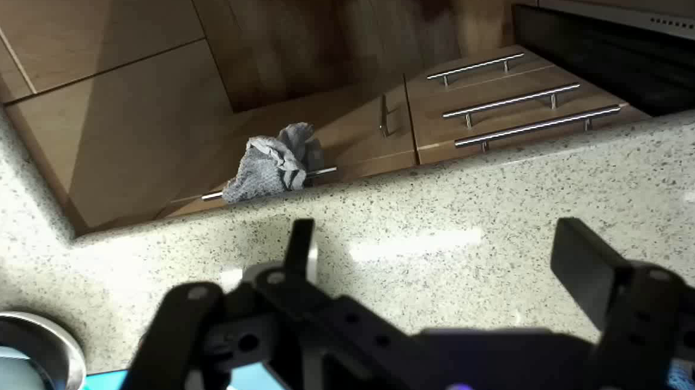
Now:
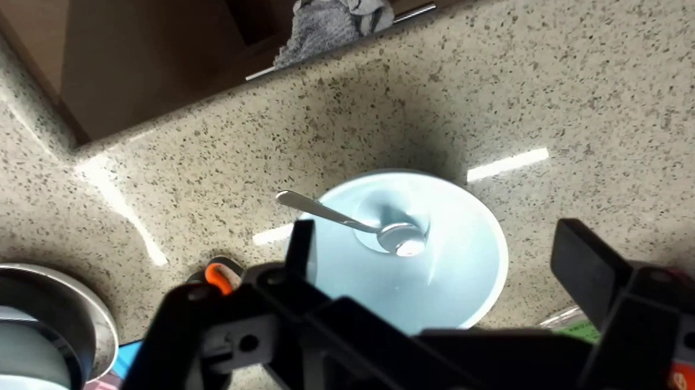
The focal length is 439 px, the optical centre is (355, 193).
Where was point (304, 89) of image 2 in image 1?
[232, 225]
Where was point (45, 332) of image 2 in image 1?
[29, 361]
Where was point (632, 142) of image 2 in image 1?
[454, 283]
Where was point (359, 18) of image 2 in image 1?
[283, 172]
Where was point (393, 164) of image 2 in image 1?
hidden
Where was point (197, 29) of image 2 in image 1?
[188, 110]
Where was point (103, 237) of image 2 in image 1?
[85, 300]
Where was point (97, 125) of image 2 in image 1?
[92, 217]
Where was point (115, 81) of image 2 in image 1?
[111, 175]
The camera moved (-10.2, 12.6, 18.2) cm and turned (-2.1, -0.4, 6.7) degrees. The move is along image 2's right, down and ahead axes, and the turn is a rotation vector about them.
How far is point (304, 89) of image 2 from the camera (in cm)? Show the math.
Same point in image 1: (232, 225)
Lens distortion: small
Without the rotation = (232, 225) rotated by (2.1, 0.4, -6.7) degrees = (239, 223)
Disparity in y = 223 - 89 = 134 px
Pixels from centre = 223 - 193 = 30 px
Depth = (focal length * move down - pixels from centre * move ahead) / disparity = (439 * 12.6 - 30 * 18.2) / 134 = (5531.4 - 546) / 134 = 4985.4 / 134 = 37.2 cm
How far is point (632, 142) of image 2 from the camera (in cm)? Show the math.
Same point in image 1: (454, 283)
Lens distortion: small
Without the rotation = (454, 283) rotated by (2.1, 0.4, -6.7) degrees = (465, 254)
Disparity in x = 465 - 632 = -167 px
Pixels from centre = 465 - 355 = 110 px
Depth = (focal length * move right - pixels from centre * move ahead) / disparity = (439 * (-10.2) - 110 * 18.2) / (-167) = (-4477.8 - 2002) / (-167) = -6479.8 / (-167) = 38.8 cm
